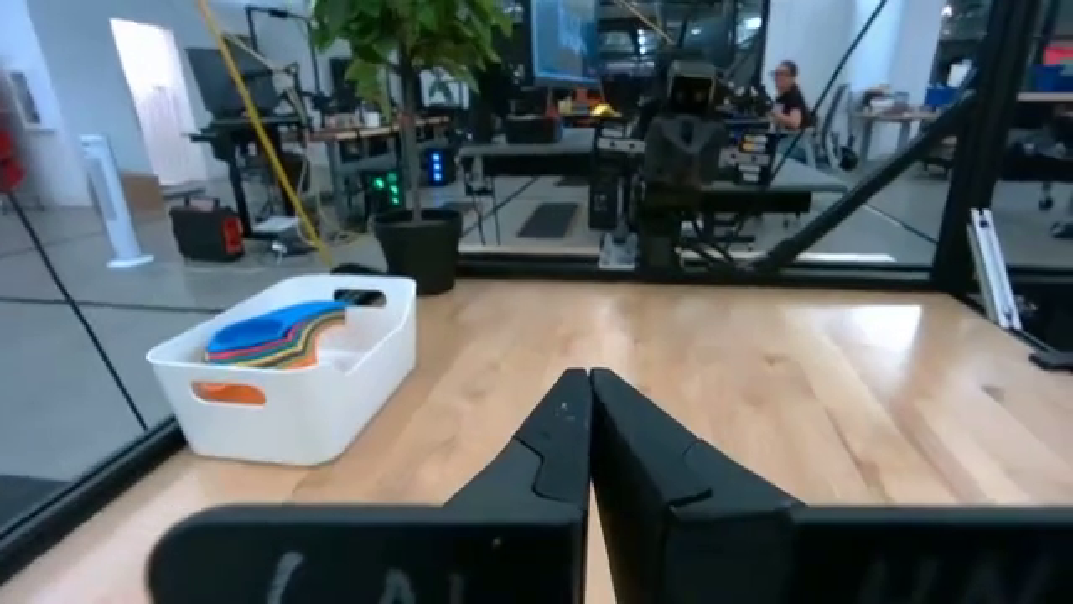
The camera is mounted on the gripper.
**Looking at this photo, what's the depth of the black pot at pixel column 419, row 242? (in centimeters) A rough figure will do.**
Approx. 69 centimeters.

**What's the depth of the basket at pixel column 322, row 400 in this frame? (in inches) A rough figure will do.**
Approx. 15 inches.

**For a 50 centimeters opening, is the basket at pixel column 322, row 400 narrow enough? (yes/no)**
Yes.

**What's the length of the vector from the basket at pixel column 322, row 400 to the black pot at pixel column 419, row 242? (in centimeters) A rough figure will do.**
Approx. 35 centimeters.

